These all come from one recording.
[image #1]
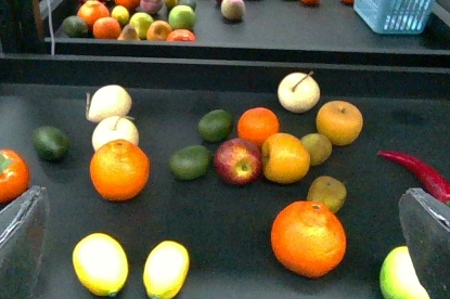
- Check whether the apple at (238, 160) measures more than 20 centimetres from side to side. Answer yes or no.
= no
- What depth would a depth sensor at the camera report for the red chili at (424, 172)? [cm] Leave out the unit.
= 74.4
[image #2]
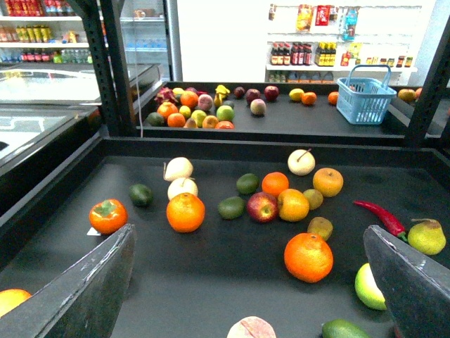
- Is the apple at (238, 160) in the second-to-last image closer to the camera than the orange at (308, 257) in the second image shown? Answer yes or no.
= no
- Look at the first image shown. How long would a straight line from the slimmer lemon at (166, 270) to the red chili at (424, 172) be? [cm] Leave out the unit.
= 48.9
